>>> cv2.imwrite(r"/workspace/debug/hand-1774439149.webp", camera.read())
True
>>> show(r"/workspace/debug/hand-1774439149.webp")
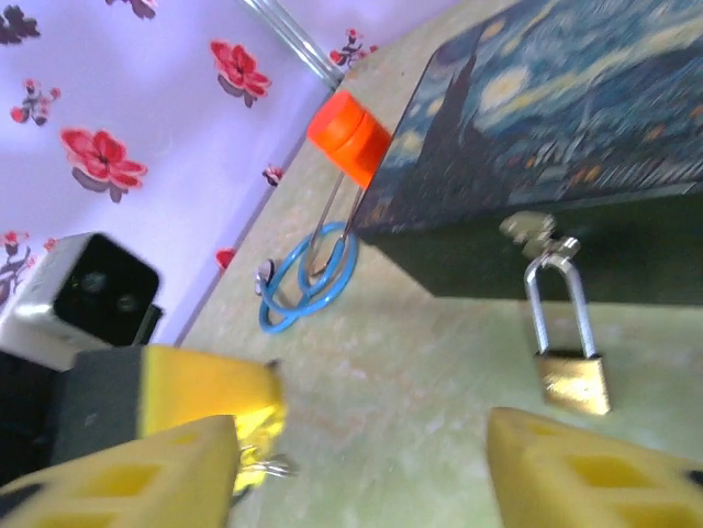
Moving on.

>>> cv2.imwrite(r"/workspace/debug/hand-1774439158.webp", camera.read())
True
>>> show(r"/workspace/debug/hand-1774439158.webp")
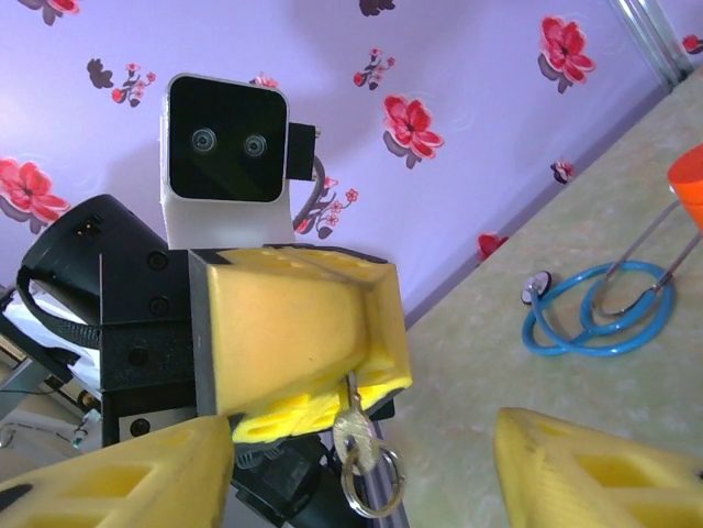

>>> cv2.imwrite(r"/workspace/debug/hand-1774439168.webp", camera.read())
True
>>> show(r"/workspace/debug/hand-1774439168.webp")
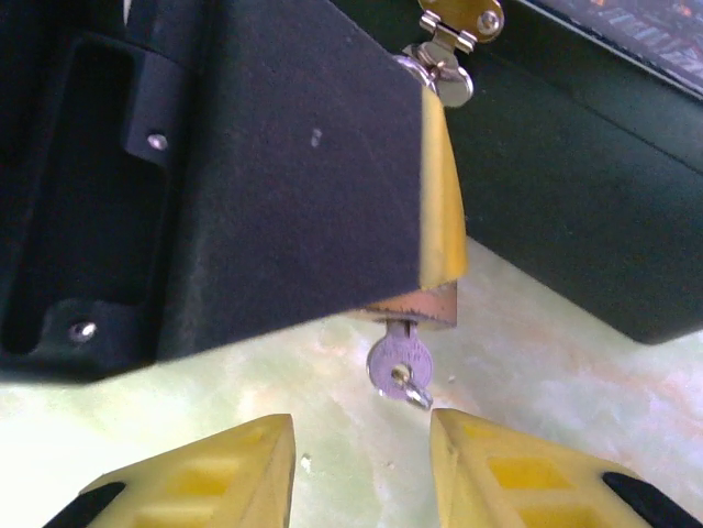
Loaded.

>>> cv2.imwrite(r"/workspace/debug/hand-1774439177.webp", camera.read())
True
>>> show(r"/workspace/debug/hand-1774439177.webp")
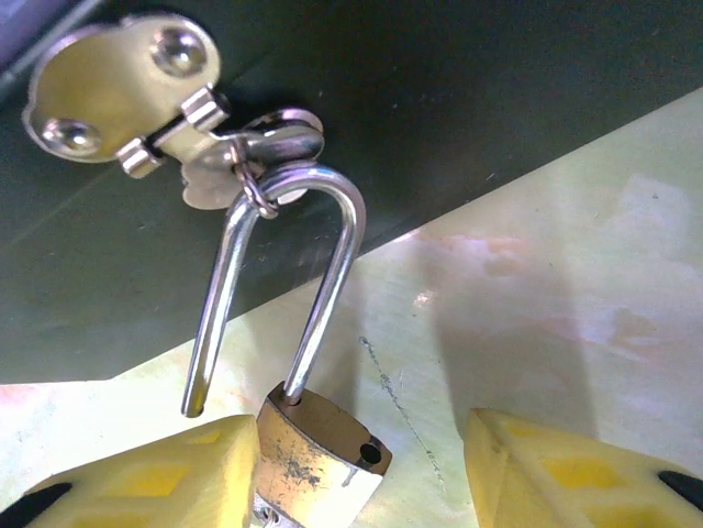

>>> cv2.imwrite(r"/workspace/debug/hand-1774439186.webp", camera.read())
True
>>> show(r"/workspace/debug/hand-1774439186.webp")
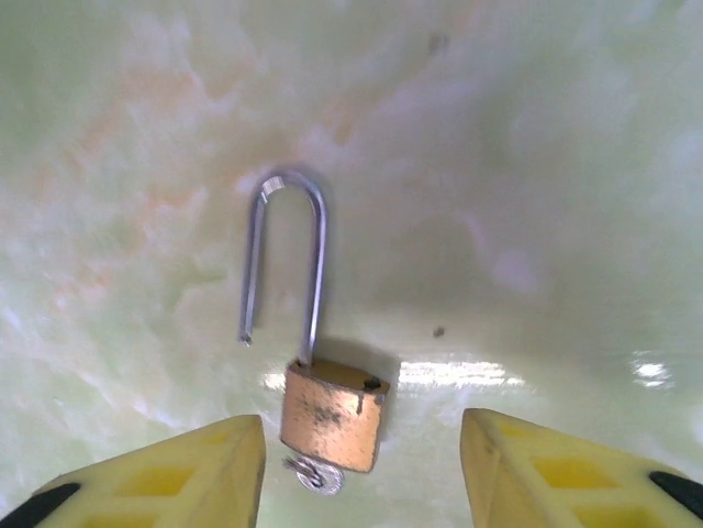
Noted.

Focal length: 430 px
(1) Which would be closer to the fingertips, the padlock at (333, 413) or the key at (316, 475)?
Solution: Closer one's the padlock.
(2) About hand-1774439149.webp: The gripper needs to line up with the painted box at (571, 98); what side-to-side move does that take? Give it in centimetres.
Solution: 9.7cm right, more or less.
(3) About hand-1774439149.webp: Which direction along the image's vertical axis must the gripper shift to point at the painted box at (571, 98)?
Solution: Go up to aim at the painted box at (571, 98).
